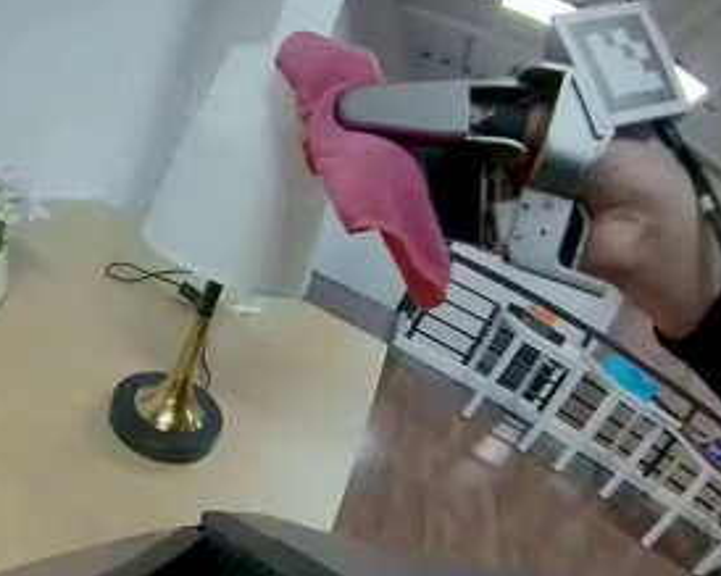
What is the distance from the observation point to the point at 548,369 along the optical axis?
3568 millimetres

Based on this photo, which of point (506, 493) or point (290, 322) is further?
point (506, 493)

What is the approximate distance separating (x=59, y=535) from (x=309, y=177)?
339 millimetres

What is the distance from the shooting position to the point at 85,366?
1.279 feet

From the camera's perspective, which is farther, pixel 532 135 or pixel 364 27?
pixel 364 27

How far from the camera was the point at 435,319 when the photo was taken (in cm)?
390.5

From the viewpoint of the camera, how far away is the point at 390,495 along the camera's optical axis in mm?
1833

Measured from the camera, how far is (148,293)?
2.159ft

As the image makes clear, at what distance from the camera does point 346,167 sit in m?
0.223

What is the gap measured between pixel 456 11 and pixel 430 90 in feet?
12.015

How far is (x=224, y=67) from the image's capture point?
282 mm

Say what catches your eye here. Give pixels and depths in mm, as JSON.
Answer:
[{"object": "shade", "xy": [230, 180], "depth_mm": 272}]

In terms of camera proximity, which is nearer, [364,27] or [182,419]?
[182,419]

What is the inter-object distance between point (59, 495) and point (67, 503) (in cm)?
1.1

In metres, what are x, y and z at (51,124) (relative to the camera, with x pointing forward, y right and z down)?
(0.786, -0.762, -0.463)

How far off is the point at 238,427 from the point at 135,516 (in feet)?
0.642

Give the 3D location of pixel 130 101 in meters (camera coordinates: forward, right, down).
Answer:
(1.046, -0.673, -0.618)

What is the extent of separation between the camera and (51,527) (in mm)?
205
